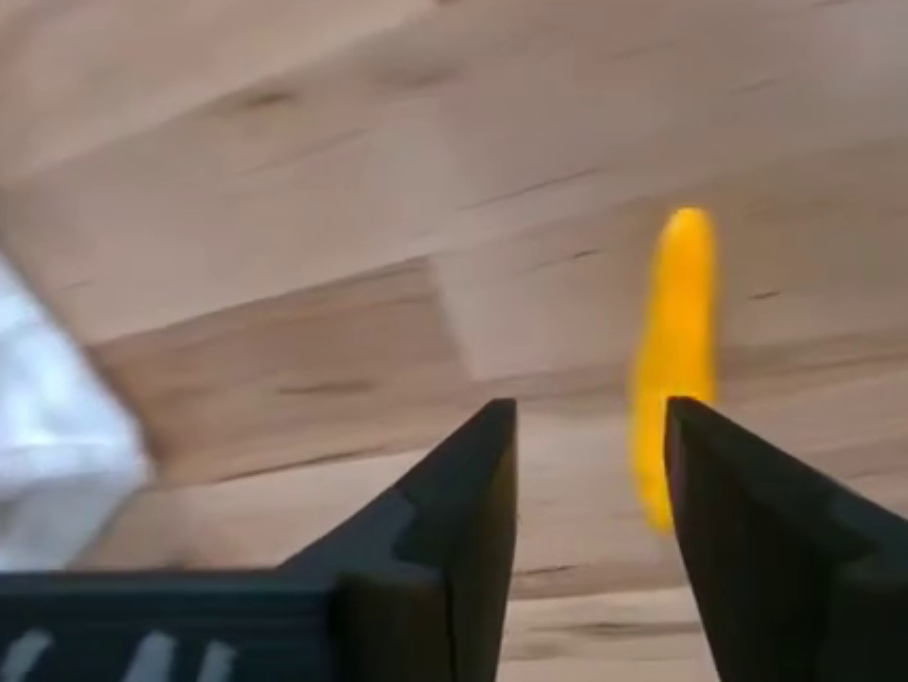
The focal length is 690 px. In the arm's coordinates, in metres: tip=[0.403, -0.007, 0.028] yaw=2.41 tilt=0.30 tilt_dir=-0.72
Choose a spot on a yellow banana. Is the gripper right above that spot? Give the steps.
Yellow banana: at (672, 359)
Going straight down, the gripper lands at: (637, 347)
Error right in the image ≈ 0.008 m
Error up in the image ≈ 0.000 m
Image right, in the arm's axes = (cos(yaw), sin(yaw)) = (cos(2.41), sin(2.41)) = (-0.744, 0.668)
Image up, in the arm's axes = (-sin(yaw), cos(yaw)) = (-0.668, -0.744)
Move = error right × image right + error up × image up = 0.008 × (-0.744, 0.668) + 0.000 × (-0.668, -0.744) = (-0.006, 0.005) m
Goal = tip + move = (0.403, -0.007) + (-0.006, 0.005) = (0.397, -0.002) m
Distance to move = √((-0.006)² + 0.005²) = 0.008 m
Lined up (within 0.02 m)? 0.008 < 0.02, so yes
